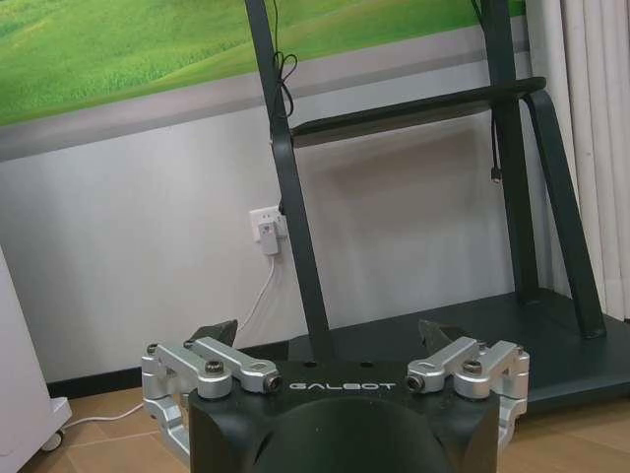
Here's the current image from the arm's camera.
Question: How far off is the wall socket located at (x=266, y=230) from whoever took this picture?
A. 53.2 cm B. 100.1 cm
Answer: B.

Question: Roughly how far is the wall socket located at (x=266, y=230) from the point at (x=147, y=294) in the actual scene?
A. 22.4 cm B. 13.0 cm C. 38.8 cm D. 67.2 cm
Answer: C.

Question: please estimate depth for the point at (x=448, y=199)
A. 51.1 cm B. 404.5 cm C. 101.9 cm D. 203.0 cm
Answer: C.

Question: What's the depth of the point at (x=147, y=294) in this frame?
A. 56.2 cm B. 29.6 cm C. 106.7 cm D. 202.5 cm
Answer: C.

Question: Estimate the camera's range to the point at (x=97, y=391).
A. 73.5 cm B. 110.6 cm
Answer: B.

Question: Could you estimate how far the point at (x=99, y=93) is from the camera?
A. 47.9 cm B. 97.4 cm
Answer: B.

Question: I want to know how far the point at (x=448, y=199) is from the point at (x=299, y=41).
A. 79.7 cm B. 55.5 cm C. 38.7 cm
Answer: B.

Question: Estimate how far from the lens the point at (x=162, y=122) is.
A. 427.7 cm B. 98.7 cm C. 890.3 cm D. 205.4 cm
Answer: B.

